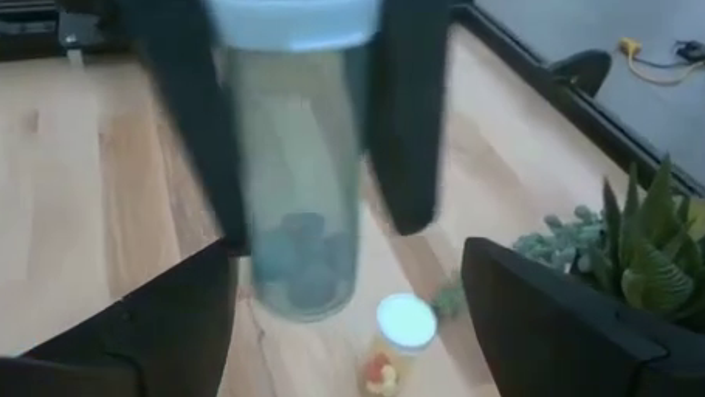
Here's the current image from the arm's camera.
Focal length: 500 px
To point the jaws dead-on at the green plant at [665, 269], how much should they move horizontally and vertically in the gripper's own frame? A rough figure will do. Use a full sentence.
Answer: The in-plane displacement from the gripper axis to the green plant at [665, 269] amounts to 14 centimeters right and 5 centimeters down.
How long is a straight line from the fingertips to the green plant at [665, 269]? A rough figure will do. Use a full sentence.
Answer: The separation between the fingertips and the green plant at [665, 269] measures 17 centimeters.
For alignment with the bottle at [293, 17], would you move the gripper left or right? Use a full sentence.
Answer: To bring the tool in line with the bottle at [293, 17], nudge it left.
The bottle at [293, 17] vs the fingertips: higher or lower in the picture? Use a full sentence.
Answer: In the picture, the bottle at [293, 17] appears higher than the fingertips.
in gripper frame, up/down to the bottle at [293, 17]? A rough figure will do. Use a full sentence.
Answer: For the arm to point straight at the bottle at [293, 17], its up/down shift in the gripper's own frame is 5 centimeters up.
